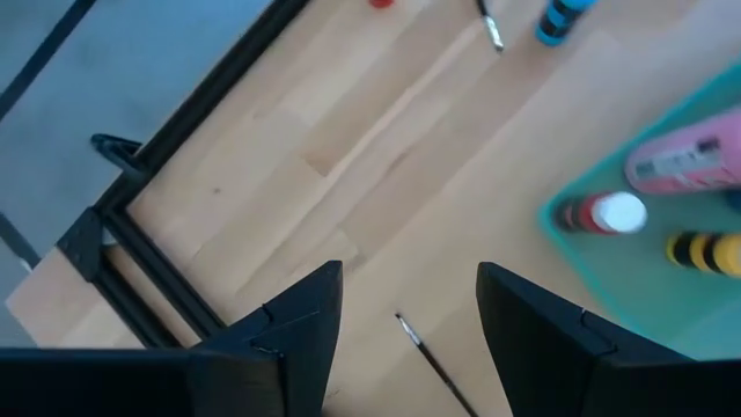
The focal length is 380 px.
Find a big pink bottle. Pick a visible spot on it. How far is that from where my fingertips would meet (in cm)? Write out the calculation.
Where the fingertips would meet: pixel (408, 277), depth ≈ 11.0 cm
Big pink bottle: pixel (688, 161), depth ≈ 26.0 cm
Forward = object depth − fingertip depth = 26.0 − 11.0 = 15.0 cm
Right of the fingertips ≈ 21.0 cm
Down from the fingertips ≈ -5.5 cm
Distance = √(forward² + right² + down²) = √(15.0² + 21.0² + (-5.5)²) = 26.4 cm
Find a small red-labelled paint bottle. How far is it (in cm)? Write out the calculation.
Pixel: (606, 213)
Edges: (599, 194), (602, 233)
Size in pixels = √((602 − 599)² + (233 − 194)²) = 39 px
Real size ≈ 2.9 cm
Distance = focal length × real size ÷ size in pixels = 380 × 2.9 ÷ 39 = 28.3 cm
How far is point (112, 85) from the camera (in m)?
1.383
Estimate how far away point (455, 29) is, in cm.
37.7
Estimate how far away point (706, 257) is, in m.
0.288
